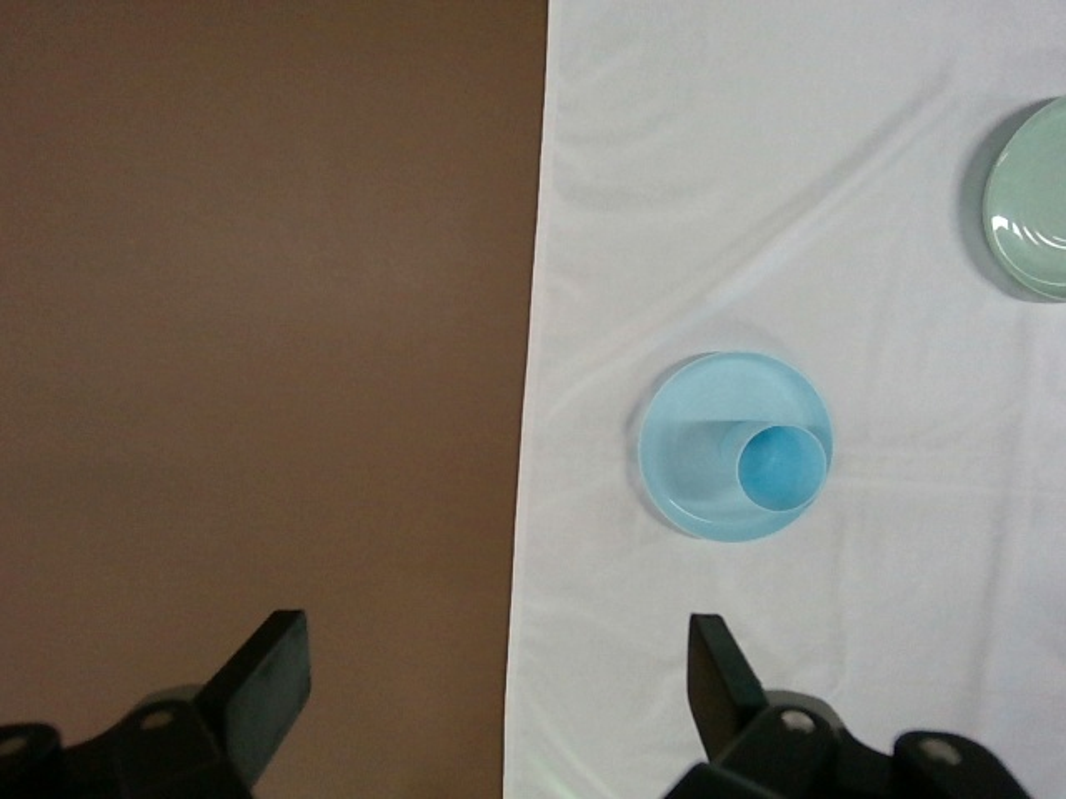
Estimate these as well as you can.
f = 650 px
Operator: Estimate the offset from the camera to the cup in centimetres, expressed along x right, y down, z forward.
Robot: (21.9, 5.5, 57.6)
